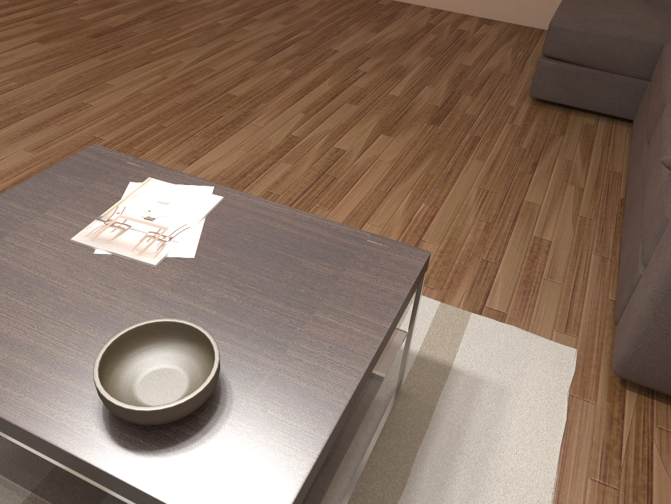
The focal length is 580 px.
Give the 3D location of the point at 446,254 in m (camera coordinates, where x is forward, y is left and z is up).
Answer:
(2.43, -0.47, -0.01)

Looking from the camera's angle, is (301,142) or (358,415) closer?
(358,415)

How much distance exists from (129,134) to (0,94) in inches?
36.3

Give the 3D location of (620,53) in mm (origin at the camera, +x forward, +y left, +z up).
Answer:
(3400, -1670, 1160)

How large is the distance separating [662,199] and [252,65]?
285 cm

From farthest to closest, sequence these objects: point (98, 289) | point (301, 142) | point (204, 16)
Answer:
point (204, 16) > point (301, 142) > point (98, 289)

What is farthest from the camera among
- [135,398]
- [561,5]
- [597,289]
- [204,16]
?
[204,16]

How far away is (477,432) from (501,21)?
4584mm

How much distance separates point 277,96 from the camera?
361cm

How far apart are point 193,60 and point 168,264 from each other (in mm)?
2973

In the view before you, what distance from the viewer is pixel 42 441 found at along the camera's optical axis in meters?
1.00

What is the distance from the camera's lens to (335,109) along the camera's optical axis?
3.51 metres

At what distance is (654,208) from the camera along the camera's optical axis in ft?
6.56

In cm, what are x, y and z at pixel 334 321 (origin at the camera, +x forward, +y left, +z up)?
(127, 0, -15)

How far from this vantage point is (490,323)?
211 centimetres

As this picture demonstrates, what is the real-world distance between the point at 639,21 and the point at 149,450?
3654 mm

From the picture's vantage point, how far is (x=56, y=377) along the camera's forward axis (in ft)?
3.61

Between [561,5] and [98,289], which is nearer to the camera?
[98,289]

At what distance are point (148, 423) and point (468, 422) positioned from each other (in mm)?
1080

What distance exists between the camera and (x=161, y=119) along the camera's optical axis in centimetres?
323

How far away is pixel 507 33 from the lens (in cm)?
502

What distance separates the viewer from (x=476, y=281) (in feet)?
7.58

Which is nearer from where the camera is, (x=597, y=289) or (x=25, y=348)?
(x=25, y=348)
